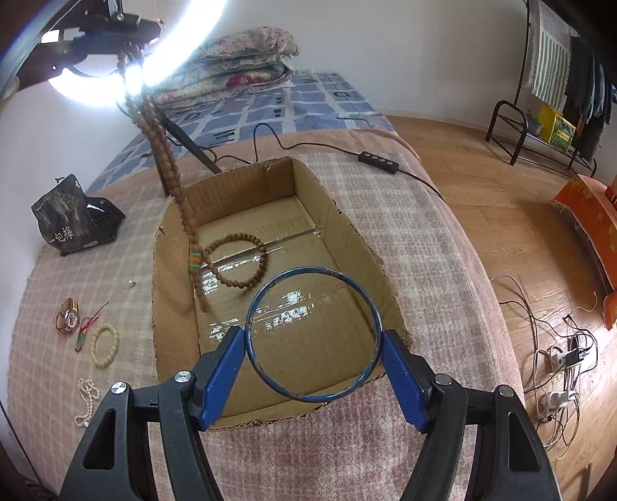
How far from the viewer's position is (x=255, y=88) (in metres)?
0.791

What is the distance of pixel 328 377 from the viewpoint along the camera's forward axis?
0.581 feet

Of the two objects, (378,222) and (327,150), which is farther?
(327,150)

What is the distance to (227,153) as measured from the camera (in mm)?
418

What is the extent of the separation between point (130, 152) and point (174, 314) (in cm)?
85.3

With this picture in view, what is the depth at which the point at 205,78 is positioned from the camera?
701mm

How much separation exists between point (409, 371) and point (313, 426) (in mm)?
129

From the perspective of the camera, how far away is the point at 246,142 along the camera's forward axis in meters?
0.441

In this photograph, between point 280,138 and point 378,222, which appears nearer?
point 378,222

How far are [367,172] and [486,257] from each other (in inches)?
23.07

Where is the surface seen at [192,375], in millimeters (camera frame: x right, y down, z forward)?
(-42, 39, 71)

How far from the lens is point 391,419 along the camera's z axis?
15.8 cm

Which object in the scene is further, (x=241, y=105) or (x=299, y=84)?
(x=299, y=84)

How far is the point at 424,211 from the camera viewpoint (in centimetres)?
28.5

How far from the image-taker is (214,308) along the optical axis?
221 millimetres

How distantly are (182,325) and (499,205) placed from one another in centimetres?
116.4

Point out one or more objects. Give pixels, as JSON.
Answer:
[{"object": "pearl strand", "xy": [87, 401]}, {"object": "watch-like bracelet", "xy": [68, 316]}, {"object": "thin blue bangle", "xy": [270, 287]}, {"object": "dark snack bag", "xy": [73, 216]}, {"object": "cream bead bracelet", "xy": [105, 345]}, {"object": "brown bead bracelet", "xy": [237, 264]}]

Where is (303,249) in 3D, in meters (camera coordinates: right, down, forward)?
(-0.007, -0.020, 0.257)
